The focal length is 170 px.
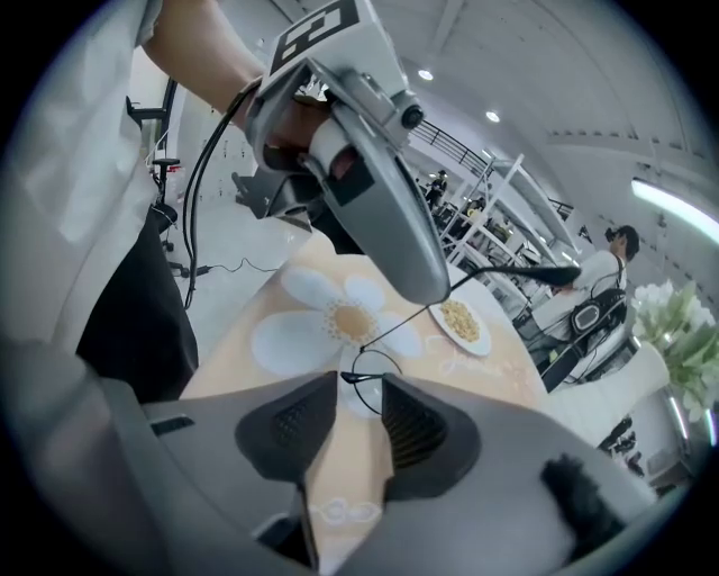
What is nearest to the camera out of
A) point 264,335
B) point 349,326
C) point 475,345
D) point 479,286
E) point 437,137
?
point 264,335

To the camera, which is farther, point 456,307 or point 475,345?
point 456,307

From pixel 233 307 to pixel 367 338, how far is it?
3.598ft

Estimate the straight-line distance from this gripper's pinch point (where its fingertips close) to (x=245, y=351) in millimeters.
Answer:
82

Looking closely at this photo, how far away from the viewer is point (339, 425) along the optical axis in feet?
0.330

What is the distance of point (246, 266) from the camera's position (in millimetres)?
1175

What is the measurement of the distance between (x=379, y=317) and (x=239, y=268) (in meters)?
1.355

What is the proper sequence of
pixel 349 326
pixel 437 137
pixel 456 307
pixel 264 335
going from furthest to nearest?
pixel 437 137 → pixel 456 307 → pixel 349 326 → pixel 264 335

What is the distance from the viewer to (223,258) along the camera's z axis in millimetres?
1117

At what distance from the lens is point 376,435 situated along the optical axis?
4.09 inches

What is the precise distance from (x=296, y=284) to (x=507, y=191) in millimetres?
2592

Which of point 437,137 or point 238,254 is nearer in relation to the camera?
point 238,254

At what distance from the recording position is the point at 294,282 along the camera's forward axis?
0.597 ft

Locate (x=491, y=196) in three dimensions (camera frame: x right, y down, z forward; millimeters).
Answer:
(1502, -1080, 1541)

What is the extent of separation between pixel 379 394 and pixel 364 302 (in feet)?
0.358

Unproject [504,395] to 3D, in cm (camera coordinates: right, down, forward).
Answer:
(21.6, 16.2, 18.5)

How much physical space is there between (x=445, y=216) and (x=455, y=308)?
4109 mm

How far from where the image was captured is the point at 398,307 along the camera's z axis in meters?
0.233

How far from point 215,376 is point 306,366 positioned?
68mm

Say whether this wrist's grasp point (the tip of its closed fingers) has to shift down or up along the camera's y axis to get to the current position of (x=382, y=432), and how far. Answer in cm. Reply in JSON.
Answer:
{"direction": "down", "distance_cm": 5.8}

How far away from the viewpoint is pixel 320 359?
0.437ft

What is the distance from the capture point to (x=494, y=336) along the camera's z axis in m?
0.304

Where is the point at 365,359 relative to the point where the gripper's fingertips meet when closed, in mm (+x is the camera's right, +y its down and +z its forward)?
(10, 14, 45)

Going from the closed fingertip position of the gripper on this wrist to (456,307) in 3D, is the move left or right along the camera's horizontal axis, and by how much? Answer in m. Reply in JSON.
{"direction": "right", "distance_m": 0.176}

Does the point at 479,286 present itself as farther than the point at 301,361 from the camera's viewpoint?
Yes

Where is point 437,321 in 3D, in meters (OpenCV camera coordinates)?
(0.111, 0.048, 0.237)

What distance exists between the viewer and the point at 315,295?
18.2cm
